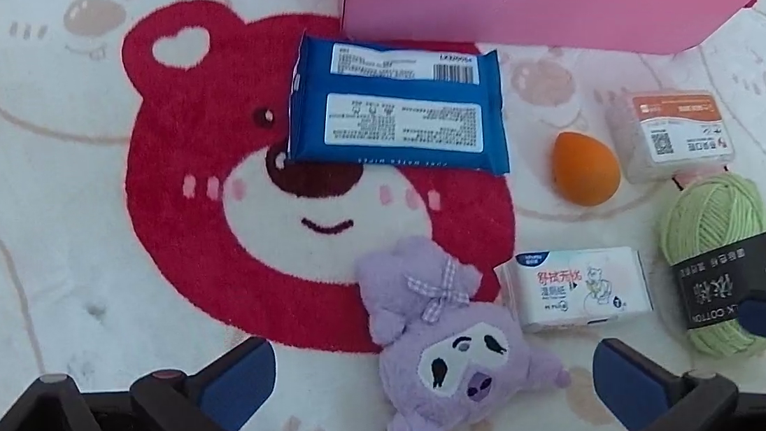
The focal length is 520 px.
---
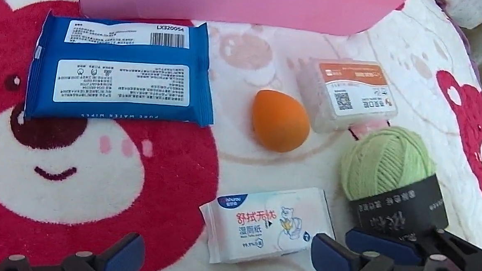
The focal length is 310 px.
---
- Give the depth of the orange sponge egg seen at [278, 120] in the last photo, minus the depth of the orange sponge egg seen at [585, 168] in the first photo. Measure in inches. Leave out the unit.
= -3.6
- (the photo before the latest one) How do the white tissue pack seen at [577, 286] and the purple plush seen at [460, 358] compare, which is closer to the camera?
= purple plush
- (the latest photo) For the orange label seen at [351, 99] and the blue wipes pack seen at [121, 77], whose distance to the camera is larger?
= orange label
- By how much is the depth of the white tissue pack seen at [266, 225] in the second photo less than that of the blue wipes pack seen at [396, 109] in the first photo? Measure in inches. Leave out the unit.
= 3.9
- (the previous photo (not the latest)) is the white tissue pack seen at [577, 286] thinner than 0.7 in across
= No
